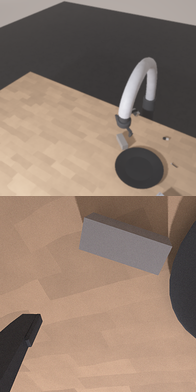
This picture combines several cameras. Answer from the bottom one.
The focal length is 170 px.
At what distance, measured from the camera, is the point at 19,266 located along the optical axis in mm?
265

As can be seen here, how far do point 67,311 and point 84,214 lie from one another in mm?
156

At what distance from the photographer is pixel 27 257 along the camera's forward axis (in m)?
0.253

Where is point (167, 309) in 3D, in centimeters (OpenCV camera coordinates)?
(10.2, 2.3, 24.5)

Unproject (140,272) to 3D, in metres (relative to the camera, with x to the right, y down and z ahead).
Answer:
(0.057, -0.028, 0.224)

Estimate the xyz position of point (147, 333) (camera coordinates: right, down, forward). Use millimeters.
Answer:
(81, 64, 277)

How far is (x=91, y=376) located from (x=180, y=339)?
21.4 cm

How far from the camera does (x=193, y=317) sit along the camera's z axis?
8.87 inches

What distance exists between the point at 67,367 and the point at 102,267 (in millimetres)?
259

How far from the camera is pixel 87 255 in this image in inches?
9.03

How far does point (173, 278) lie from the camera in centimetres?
19.9

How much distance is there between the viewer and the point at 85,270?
24.2 centimetres

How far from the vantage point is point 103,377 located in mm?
372

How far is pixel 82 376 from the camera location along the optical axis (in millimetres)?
389

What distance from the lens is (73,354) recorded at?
0.352 m
